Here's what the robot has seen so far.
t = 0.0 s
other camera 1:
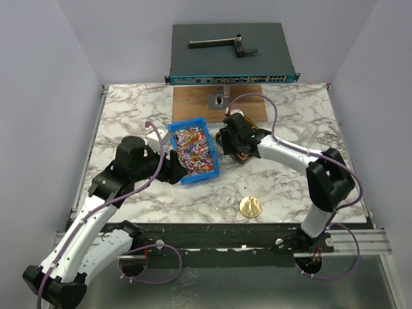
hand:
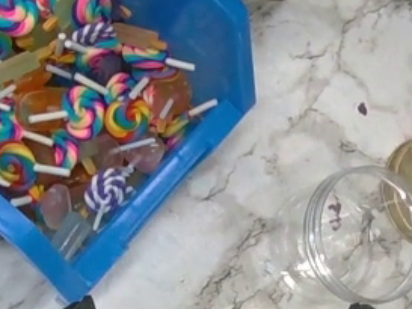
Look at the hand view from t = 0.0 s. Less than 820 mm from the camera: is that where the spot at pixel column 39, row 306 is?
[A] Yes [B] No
[A]
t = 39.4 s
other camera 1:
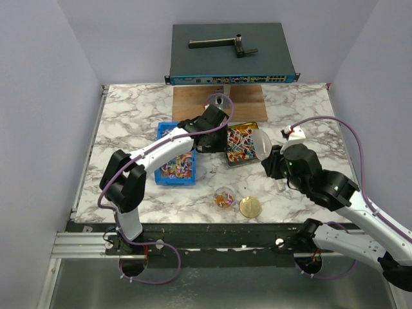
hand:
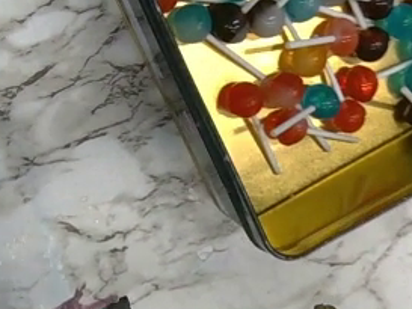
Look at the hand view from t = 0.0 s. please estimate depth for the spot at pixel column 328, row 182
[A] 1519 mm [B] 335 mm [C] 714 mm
[B]
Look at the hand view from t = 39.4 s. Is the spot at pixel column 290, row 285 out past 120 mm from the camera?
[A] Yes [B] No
[A]
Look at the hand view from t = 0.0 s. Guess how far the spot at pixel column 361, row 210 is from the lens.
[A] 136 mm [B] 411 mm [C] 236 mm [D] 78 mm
[B]
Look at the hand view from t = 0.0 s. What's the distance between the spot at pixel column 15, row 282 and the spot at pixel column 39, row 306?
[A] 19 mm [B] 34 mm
[A]
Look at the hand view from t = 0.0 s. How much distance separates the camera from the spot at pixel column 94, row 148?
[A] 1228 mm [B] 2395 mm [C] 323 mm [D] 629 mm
[C]
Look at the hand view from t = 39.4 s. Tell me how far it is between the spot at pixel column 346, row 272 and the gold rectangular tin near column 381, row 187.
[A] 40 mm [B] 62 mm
[B]
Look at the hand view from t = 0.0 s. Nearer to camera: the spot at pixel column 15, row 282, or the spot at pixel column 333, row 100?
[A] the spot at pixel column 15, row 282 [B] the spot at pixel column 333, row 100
[A]
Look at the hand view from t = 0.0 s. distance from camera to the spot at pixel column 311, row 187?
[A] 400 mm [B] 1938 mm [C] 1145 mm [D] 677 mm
[A]
